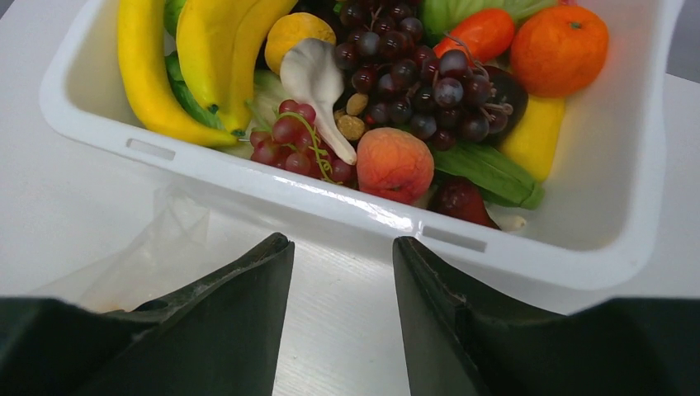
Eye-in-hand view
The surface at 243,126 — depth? 25.4 cm
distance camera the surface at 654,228 20.1 cm
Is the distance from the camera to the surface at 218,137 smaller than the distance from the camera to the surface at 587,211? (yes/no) no
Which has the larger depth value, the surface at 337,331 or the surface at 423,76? the surface at 337,331
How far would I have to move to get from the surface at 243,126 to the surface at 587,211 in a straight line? 24.8 cm
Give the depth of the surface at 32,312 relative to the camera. 3.2 cm
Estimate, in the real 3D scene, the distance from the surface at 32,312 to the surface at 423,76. 26.5 cm
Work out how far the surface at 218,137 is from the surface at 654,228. 30.7 cm
